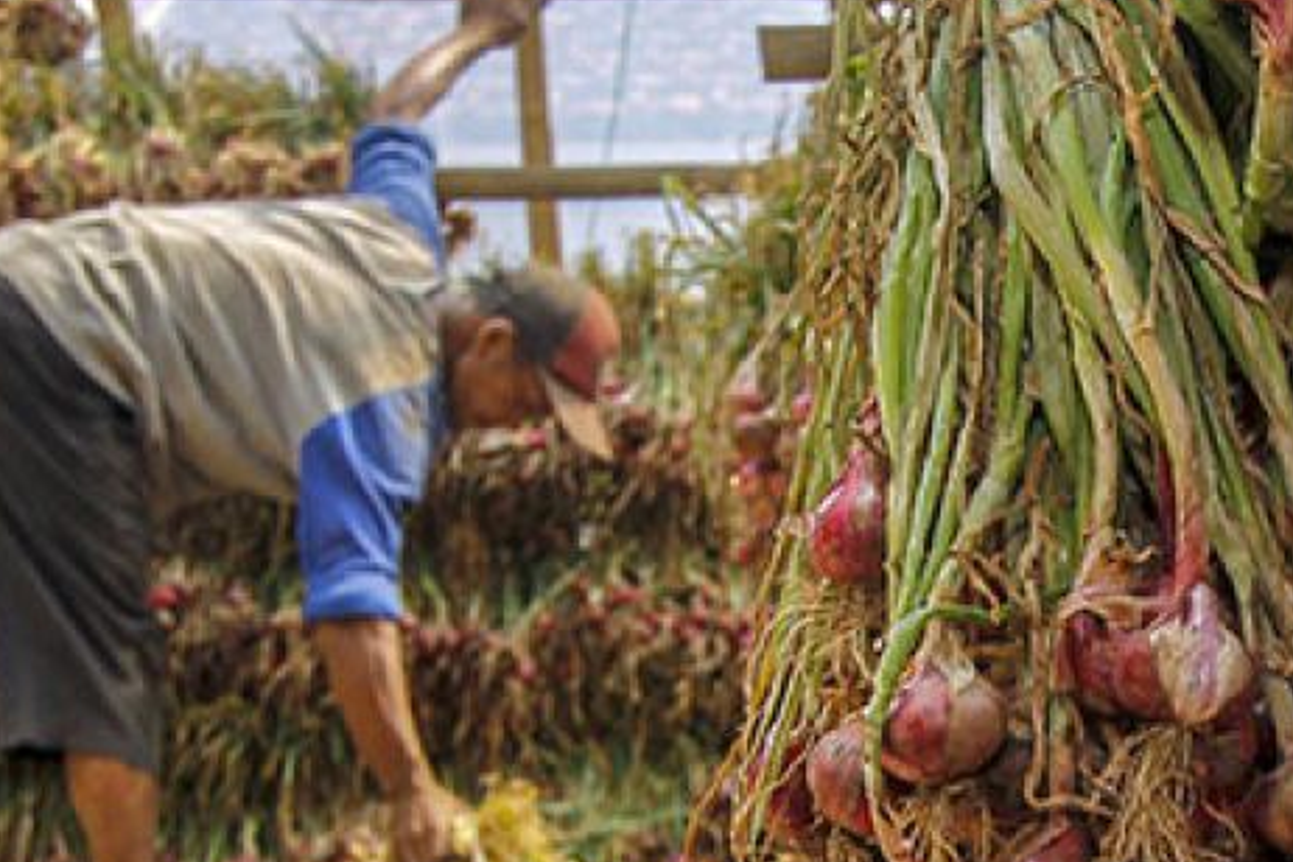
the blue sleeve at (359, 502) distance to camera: 4.1 meters
